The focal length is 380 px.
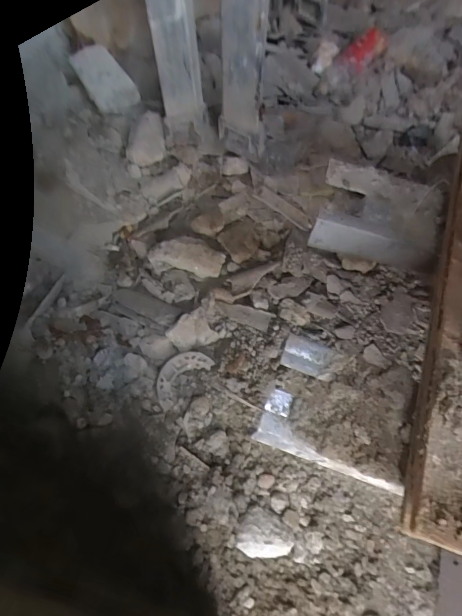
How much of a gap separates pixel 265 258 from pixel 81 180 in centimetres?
35.8

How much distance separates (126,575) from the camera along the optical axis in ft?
1.395

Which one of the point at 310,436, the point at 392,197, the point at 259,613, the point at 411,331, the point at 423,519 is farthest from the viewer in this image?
the point at 411,331

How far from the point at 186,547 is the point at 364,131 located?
83.3 cm

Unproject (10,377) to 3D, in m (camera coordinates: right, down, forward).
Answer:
(-0.312, 0.098, 0.536)

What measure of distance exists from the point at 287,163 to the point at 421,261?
0.476 m

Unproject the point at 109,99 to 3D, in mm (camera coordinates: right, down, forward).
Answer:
(-237, -408, 743)

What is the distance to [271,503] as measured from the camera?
489 mm

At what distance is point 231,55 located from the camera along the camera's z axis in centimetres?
58.6

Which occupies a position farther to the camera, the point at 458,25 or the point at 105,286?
the point at 458,25

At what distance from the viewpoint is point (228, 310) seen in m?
0.599

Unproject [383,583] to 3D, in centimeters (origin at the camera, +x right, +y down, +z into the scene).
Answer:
(18.2, 32.8, 45.3)

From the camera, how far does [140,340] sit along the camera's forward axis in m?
0.588

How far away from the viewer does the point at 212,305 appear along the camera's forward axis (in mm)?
602

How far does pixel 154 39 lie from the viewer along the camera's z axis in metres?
0.608

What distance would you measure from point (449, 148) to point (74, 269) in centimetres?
77.2

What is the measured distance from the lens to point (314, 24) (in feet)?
3.200

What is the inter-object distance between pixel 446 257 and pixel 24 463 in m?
0.534

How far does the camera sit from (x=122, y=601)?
40.6cm

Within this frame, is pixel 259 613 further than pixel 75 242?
No

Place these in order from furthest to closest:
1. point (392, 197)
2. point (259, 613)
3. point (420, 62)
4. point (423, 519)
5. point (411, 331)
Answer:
point (420, 62) > point (411, 331) > point (259, 613) > point (392, 197) > point (423, 519)

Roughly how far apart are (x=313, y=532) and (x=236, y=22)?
2.274 feet
